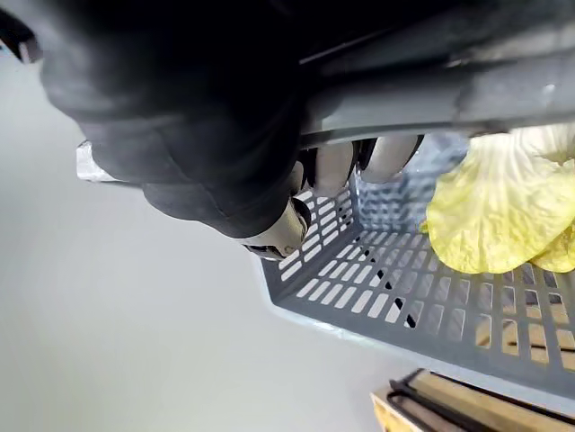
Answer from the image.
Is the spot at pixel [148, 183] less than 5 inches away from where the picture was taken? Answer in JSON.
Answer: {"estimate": true}
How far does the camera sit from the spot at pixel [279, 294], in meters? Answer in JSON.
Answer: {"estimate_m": 0.308}
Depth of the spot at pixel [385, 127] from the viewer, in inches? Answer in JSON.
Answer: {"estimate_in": 2.7}
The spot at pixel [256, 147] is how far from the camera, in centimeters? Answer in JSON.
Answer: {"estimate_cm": 6.2}
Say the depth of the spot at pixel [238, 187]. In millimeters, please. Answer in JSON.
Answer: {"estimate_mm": 67}
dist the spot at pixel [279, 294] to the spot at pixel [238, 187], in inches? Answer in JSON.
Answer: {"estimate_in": 10.1}
